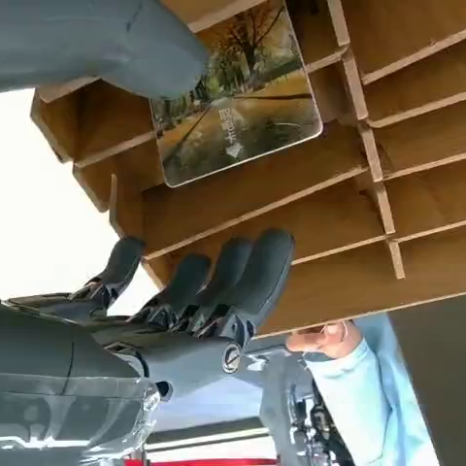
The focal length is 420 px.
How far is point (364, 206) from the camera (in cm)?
18.0
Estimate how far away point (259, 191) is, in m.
0.174
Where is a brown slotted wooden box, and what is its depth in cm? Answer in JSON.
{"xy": [444, 199], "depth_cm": 16.6}
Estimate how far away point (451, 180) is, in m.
0.168
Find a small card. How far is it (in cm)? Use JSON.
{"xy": [247, 114], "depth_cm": 13.9}
